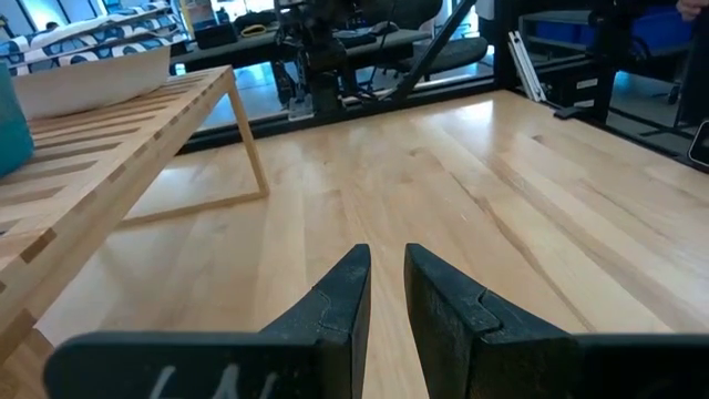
The z-distance from the camera to the teal bowl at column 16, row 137 is seven inches.
Aligning the fingers with the teal bowl, as seen in the wrist camera, takes a vertical move of one inch up.
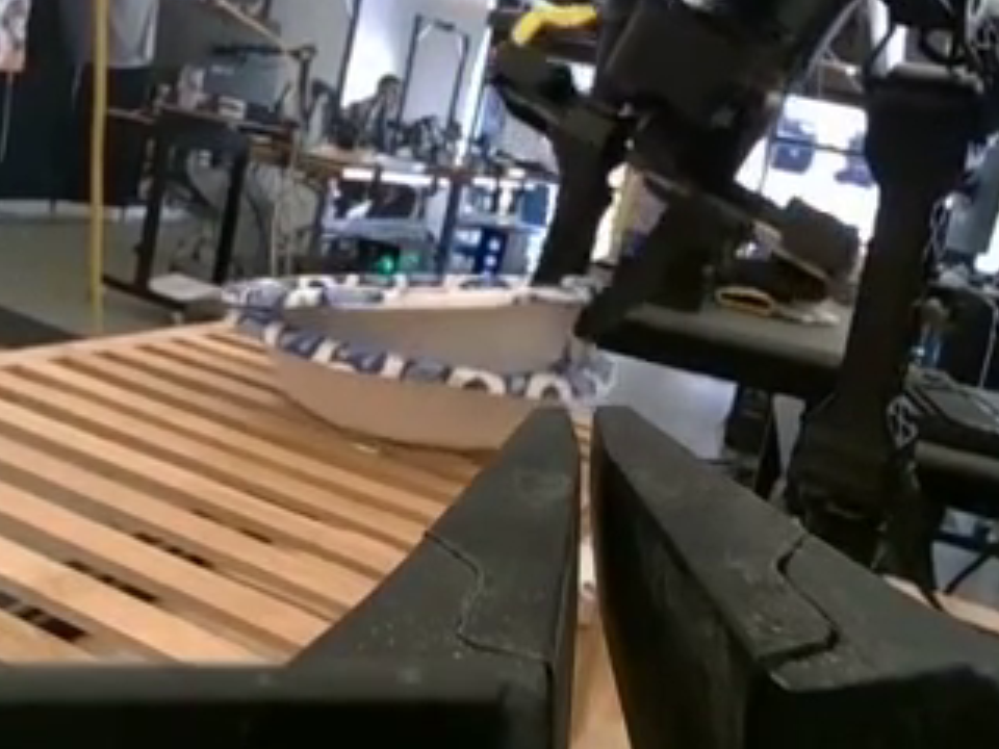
The z-distance from the camera to the blue-rimmed bowl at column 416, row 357 is sixteen inches.
